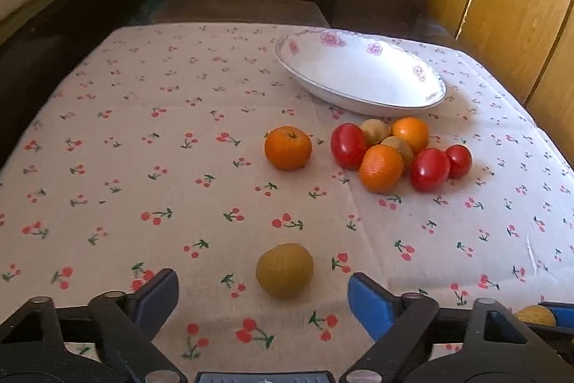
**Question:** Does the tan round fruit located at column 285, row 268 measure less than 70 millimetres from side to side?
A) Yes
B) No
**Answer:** A)

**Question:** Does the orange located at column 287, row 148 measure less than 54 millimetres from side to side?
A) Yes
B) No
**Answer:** A)

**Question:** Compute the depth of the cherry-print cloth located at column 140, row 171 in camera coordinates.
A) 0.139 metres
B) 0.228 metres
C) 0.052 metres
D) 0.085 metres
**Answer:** B)

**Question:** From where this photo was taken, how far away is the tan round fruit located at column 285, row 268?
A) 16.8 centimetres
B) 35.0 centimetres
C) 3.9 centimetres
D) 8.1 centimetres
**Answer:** A)

